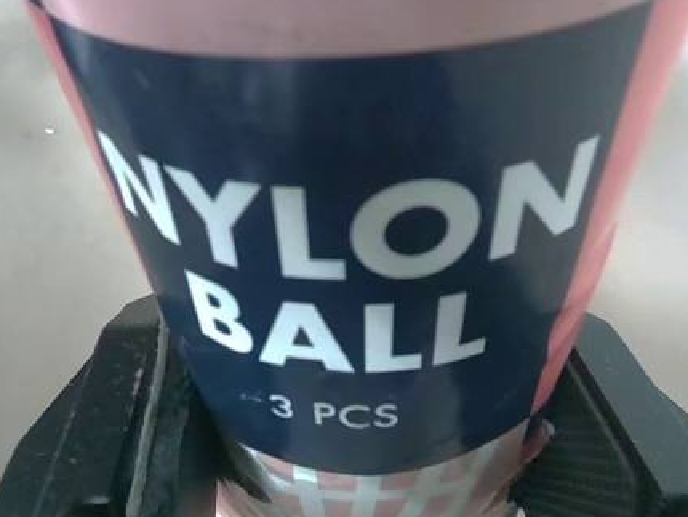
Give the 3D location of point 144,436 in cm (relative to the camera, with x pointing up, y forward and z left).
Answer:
(-1.7, 5.9, 1.9)

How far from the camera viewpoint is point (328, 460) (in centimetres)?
6.2

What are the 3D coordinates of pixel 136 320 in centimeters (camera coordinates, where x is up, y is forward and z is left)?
(-0.7, 7.2, 2.4)

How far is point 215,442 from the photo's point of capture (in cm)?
7.2

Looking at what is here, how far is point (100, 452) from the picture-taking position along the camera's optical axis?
0.056m

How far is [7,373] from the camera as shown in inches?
4.93

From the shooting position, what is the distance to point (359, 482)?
0.064 meters

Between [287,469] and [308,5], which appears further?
[287,469]

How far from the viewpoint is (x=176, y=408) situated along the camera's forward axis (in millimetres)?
63

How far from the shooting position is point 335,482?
65 millimetres

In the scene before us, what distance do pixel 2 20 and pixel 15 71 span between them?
54 millimetres

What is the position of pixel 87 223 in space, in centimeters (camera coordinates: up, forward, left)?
(0.9, 15.7, 6.6)

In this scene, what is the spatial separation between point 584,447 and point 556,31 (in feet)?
0.141

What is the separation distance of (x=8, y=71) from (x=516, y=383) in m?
0.232

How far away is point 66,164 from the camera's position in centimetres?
17.7

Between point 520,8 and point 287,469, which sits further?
point 287,469

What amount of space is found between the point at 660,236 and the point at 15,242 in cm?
15.3

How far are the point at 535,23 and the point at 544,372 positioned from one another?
3.3 cm

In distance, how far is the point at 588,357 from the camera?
2.78 inches
